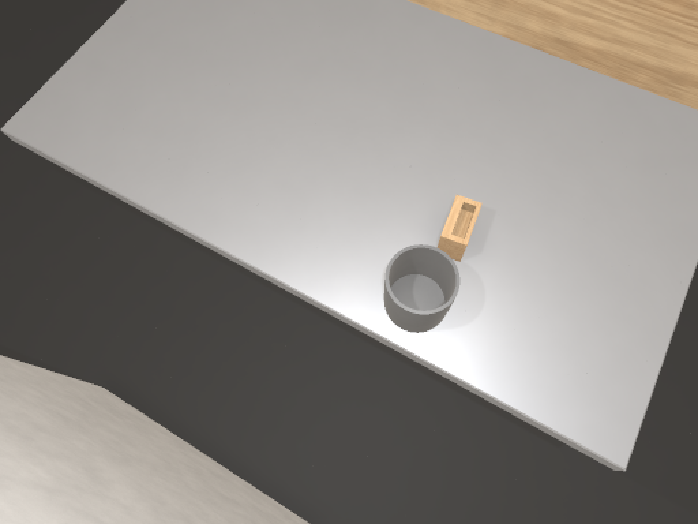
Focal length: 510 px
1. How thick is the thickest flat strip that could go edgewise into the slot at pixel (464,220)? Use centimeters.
2 cm
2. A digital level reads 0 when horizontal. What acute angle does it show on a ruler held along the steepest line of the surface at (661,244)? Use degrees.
0°
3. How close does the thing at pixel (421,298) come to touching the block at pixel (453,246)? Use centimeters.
3 cm
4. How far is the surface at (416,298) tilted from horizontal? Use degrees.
0°
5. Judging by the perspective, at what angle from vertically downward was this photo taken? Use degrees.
22°
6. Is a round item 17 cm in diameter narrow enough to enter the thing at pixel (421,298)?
No
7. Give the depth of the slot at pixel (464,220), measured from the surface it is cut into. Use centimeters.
2 cm
